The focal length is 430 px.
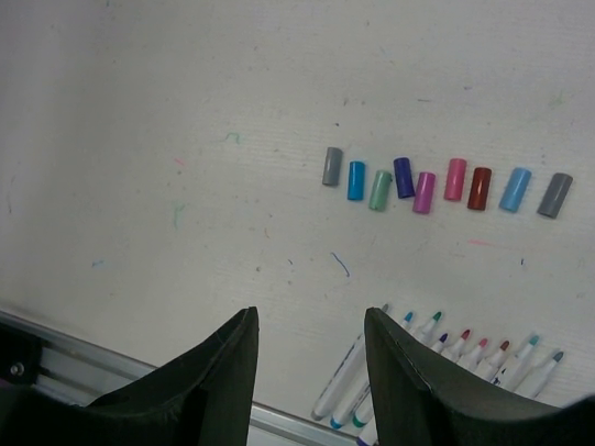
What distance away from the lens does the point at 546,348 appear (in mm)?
291

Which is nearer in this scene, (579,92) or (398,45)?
(579,92)

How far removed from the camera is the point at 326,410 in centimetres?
34.7

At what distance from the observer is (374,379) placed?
0.402ft

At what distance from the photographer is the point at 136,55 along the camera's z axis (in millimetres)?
442

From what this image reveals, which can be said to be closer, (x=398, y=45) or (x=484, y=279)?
(x=484, y=279)

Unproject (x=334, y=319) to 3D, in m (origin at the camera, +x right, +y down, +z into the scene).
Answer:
(0.031, 0.079, 0.351)

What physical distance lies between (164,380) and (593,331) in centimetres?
30.6

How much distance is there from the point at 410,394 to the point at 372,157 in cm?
28.3

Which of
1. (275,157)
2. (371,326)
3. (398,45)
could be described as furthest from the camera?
(275,157)

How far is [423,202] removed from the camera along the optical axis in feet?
1.059

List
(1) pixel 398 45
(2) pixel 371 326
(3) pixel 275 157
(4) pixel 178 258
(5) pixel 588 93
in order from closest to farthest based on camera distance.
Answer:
(2) pixel 371 326 < (5) pixel 588 93 < (1) pixel 398 45 < (3) pixel 275 157 < (4) pixel 178 258

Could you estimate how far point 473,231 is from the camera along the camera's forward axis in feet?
1.034

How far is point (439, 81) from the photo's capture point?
1.085ft

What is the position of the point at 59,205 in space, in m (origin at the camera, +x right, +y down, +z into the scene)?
(-0.254, -0.018, 0.471)

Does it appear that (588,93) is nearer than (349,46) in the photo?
Yes

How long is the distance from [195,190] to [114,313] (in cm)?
15.3

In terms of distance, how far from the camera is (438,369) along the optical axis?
8.8 centimetres

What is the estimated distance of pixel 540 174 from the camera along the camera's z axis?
0.301 metres

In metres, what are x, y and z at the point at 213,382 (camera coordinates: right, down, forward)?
(-0.016, 0.031, 0.082)

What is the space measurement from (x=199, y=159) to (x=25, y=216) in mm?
232

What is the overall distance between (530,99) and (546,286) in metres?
0.134

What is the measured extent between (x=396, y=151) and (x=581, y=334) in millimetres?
186
